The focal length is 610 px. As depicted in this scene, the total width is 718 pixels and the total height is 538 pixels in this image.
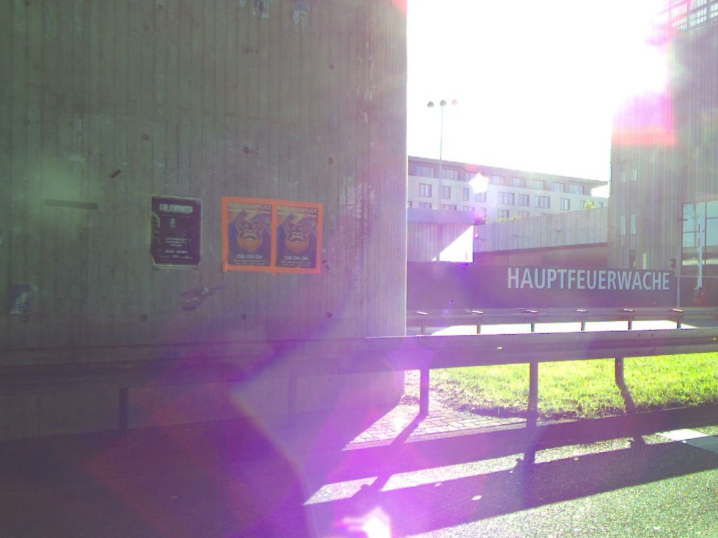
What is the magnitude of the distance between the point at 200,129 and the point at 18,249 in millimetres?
1716

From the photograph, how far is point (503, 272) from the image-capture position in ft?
102

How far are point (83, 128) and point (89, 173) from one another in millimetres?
362

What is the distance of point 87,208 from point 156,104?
1.03 meters

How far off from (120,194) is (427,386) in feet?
12.6

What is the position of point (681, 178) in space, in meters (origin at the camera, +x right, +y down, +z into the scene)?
(27.02, -7.36, 48.09)

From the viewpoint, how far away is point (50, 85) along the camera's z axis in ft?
17.6

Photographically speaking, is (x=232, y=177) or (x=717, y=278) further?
(x=717, y=278)

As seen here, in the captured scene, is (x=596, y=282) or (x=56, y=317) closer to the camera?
(x=56, y=317)

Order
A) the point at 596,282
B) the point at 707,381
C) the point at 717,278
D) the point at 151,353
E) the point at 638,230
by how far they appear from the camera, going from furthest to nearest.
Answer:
the point at 638,230
the point at 717,278
the point at 596,282
the point at 707,381
the point at 151,353

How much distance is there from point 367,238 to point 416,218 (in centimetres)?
2322

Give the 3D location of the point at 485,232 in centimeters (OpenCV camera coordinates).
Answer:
(1621, -449, 7664)

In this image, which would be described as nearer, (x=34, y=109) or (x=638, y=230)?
(x=34, y=109)

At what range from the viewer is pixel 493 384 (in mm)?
6640

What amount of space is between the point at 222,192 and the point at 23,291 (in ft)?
5.65

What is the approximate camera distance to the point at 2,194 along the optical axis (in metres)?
5.26

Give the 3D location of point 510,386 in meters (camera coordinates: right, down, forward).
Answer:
(1.71, 1.27, 6.71)

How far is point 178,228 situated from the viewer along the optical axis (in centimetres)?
573

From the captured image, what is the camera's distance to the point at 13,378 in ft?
14.8

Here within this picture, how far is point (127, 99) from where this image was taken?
5601mm

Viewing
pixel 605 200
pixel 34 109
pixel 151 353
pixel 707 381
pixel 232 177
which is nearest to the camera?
pixel 151 353

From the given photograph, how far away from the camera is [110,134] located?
5.58 metres

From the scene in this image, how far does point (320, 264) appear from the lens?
20.5 ft
